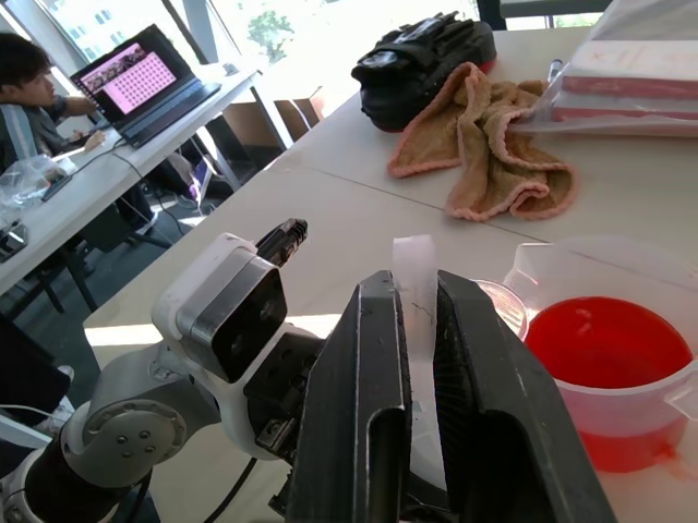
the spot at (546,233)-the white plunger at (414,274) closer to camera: the white plunger at (414,274)
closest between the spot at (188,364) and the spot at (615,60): the spot at (188,364)
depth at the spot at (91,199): 114.8 centimetres
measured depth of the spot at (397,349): 6.4 centimetres
